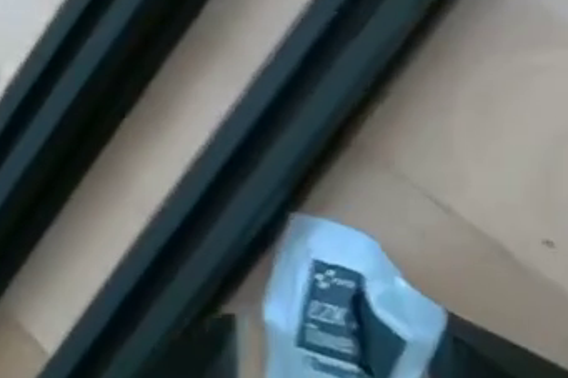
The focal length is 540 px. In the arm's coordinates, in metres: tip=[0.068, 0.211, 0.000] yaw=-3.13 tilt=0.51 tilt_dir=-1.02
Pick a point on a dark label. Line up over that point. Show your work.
Dark label: pixel (345, 355)
Where the gripper would land: (332, 329)
Gap right in the image: about 0.002 m
Gap up in the image: about -0.005 m
Image right, in the arm's axes = (cos(yaw), sin(yaw)) = (cos(-3.13), sin(-3.13)) = (-1.000, -0.012)
Image up, in the arm's axes = (-sin(yaw), cos(yaw)) = (0.012, -1.000)
Move = gap right * image right + gap up * image up = 0.002 * (-1.000, -0.012) + (-0.005) * (0.012, -1.000) = (-0.002, 0.005) m
New position = tip + move = (0.068, 0.211) + (-0.002, 0.005) = (0.066, 0.216) m
Length of the move = sqrt((-0.002)^2 + 0.005^2) = 0.005 m
Already lined up (within 0.02 m)? 0.005 < 0.02, so yes
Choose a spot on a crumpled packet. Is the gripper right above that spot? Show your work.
Crumpled packet: pixel (410, 332)
Where the gripper would land: (332, 329)
Gap right in the image: about 0.016 m
Gap up in the image: about 0.000 m
Image right, in the arm's axes = (cos(yaw), sin(yaw)) = (cos(-3.13), sin(-3.13)) = (-1.000, -0.012)
Image up, in the arm's axes = (-sin(yaw), cos(yaw)) = (0.012, -1.000)
Move = gap right * image right + gap up * image up = 0.016 * (-1.000, -0.012) + 0.000 * (0.012, -1.000) = (-0.016, 0.000) m
New position = tip + move = (0.068, 0.211) + (-0.016, 0.000) = (0.052, 0.211) m
Length of the move = sqrt((-0.016)^2 + 0.000^2) = 0.016 m
Lined up (within 0.02 m)? 0.016 < 0.02, so yes
